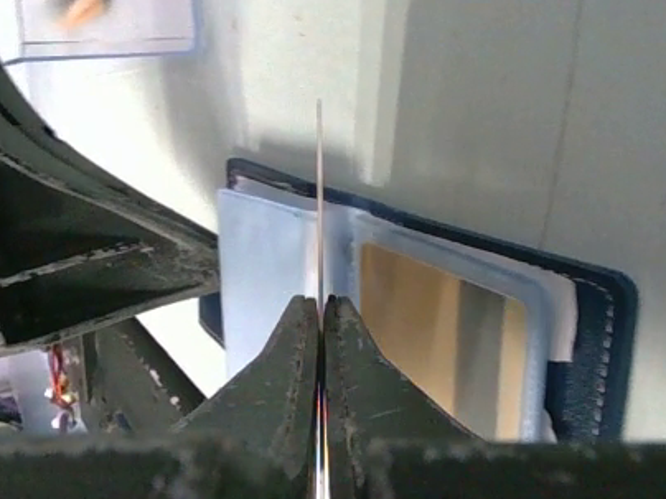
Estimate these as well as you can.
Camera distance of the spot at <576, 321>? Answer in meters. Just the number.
0.134
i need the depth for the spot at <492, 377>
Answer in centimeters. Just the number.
15.1
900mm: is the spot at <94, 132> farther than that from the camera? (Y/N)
N
